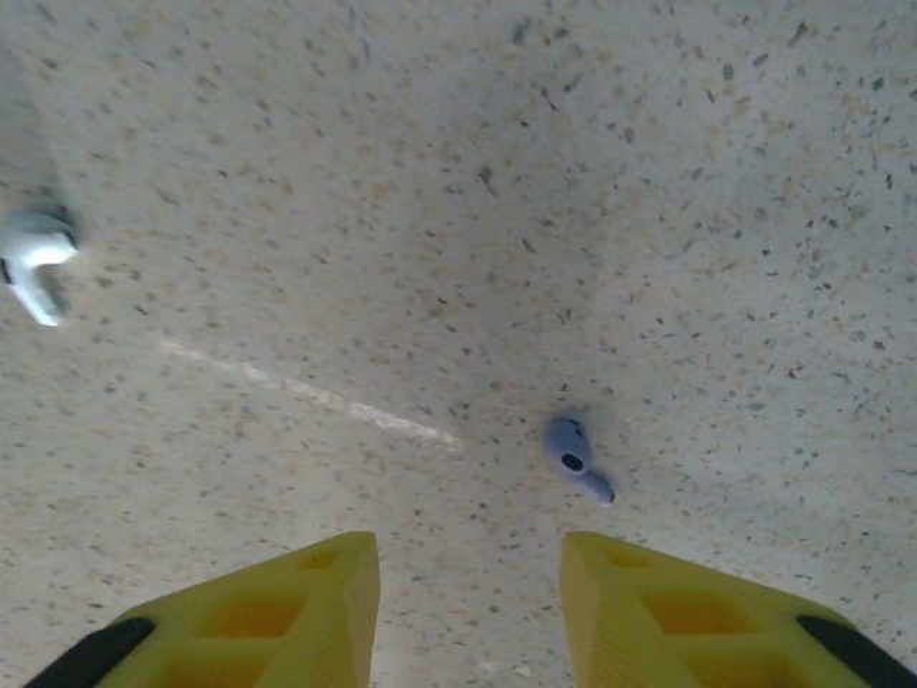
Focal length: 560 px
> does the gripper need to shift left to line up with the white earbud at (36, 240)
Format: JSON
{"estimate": true}
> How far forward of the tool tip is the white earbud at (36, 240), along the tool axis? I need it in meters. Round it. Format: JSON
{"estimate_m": 0.07}
